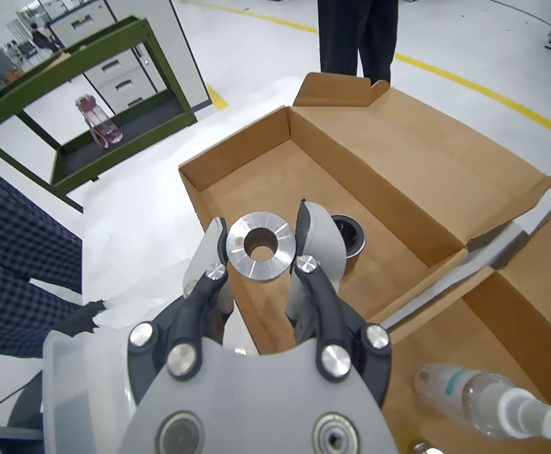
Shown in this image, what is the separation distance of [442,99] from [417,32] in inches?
44.18

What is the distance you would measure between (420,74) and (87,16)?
2194 millimetres

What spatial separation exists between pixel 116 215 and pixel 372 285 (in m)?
0.469

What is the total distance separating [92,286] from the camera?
0.340 meters

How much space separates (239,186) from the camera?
0.362m

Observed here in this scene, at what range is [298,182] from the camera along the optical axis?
0.336m

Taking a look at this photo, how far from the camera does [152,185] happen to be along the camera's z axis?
429 millimetres

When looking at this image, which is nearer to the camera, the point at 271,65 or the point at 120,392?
the point at 120,392

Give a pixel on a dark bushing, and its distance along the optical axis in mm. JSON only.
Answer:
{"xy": [351, 238], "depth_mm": 212}

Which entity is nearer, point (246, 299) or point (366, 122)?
point (246, 299)

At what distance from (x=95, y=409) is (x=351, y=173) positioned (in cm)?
45.1

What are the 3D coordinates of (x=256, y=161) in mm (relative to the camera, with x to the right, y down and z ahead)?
(-19, -109, 382)

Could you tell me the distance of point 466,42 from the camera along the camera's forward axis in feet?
4.934

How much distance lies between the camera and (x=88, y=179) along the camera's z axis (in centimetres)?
81.0

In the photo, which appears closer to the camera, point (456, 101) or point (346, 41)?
point (346, 41)

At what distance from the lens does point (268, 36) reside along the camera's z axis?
2.322 m

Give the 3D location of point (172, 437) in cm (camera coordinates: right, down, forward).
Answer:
(-2.1, 5.0, 4.3)

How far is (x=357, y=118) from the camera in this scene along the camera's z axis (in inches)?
13.63

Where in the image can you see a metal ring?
(277, 240)
